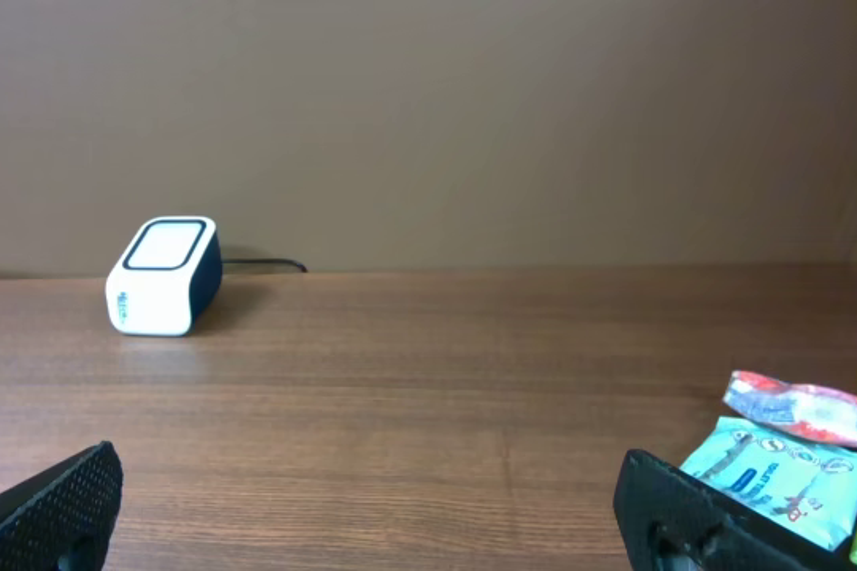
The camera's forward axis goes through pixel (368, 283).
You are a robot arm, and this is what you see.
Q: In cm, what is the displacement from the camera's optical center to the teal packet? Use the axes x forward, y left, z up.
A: (29.4, -22.8, -11.2)
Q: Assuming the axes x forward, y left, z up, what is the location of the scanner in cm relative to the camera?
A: (50.2, 19.9, 0.7)
